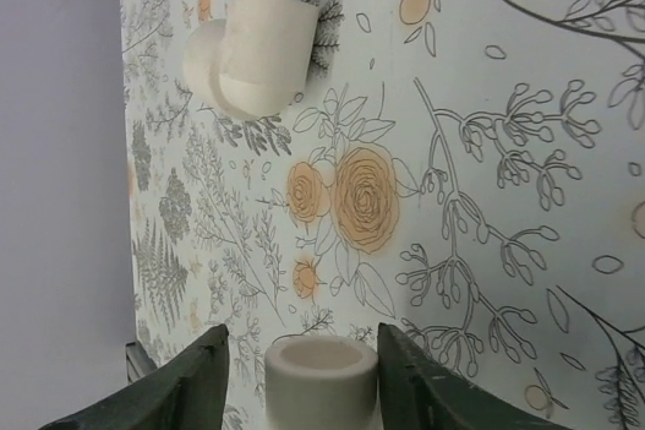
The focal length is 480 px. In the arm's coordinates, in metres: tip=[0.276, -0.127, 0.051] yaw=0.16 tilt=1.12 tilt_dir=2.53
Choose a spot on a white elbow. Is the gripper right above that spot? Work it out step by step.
White elbow: at (322, 401)
Where the gripper would land: (301, 341)
Error right in the image ~ 0.017 m
Error up in the image ~ -0.012 m
Image right, in the arm's axes = (cos(yaw), sin(yaw)) = (cos(0.16), sin(0.16)) = (0.987, 0.159)
Image up, in the arm's axes = (-sin(yaw), cos(yaw)) = (-0.159, 0.987)
Move = error right * image right + error up * image up = 0.017 * (0.987, 0.159) + (-0.012) * (-0.159, 0.987) = (0.019, -0.009) m
New position = tip + move = (0.276, -0.127) + (0.019, -0.009) = (0.295, -0.136) m
Length of the move = sqrt(0.019**2 + (-0.009)**2) = 0.021 m
Lined up (within 0.02 m)? 0.021 >= 0.02, so no
